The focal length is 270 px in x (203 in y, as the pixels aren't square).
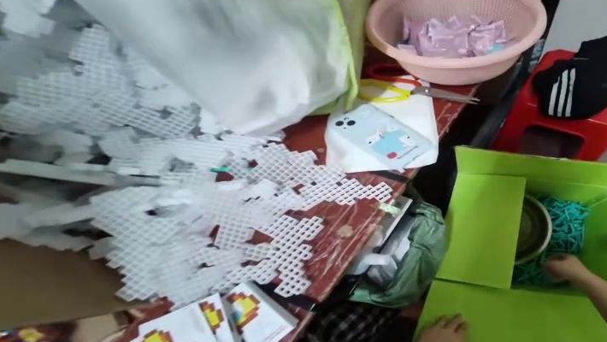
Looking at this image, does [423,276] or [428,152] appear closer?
[428,152]

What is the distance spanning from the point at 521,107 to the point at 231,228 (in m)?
0.630

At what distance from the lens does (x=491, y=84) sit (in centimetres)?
91.4

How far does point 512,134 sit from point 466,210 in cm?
31.1

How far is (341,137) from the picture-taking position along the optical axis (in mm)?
438

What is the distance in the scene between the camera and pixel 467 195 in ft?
1.844

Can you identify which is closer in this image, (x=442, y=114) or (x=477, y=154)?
(x=442, y=114)

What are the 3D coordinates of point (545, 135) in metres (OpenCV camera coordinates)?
(0.871, -0.214, 0.828)

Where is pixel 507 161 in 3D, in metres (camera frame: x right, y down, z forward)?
(0.374, -0.034, 0.460)

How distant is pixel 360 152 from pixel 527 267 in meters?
0.690

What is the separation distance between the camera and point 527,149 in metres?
0.900

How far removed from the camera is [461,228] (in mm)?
553

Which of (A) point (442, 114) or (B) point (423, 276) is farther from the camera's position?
(B) point (423, 276)

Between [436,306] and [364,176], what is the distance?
0.396 meters

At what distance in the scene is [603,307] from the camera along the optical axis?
243 millimetres

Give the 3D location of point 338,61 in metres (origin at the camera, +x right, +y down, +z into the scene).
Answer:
(0.036, -0.167, 0.357)

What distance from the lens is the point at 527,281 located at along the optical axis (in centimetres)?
59.0

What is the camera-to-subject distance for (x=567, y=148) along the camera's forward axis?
77.5cm

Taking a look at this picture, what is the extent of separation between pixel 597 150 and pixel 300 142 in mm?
676

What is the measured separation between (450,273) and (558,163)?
0.395 meters

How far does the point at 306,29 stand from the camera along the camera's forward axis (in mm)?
328
